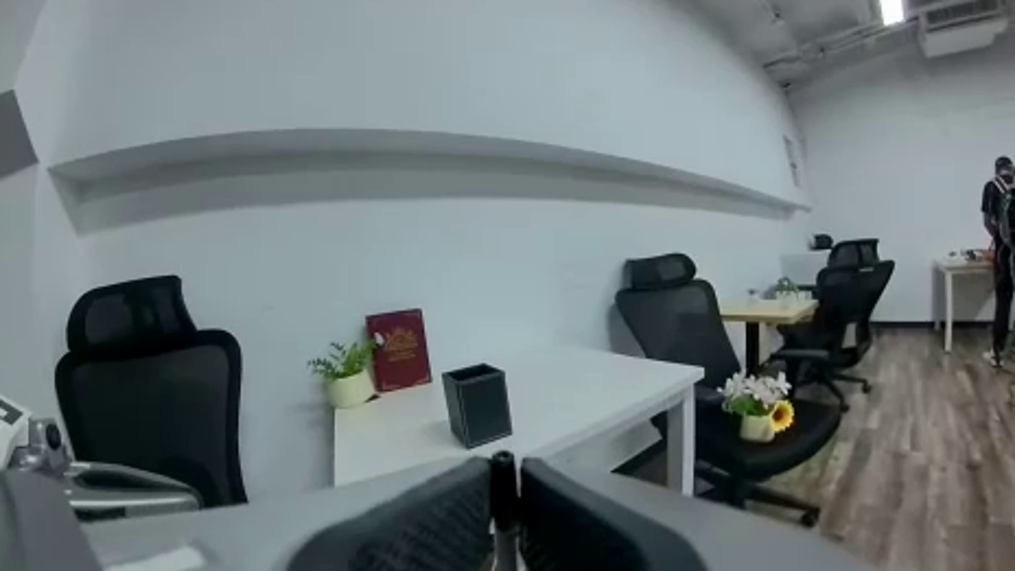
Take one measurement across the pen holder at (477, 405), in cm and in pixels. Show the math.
Physical size ≈ 9.9 cm
Edge pixels: (449, 411), (507, 400)
Size in the image = √((507 - 449)² + (411 - 400)²) = 59 px
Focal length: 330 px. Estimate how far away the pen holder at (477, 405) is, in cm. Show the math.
Distance = focal length · physical size / size in the image = 330 · 9.9 / 59 = 55.4 cm
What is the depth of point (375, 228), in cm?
95.1
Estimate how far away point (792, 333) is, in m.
1.718
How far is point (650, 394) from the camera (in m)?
0.643
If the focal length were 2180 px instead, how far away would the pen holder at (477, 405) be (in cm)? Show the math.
Distance = focal length · physical size / size in the image = 2180 · 9.9 / 59 = 365.8 cm
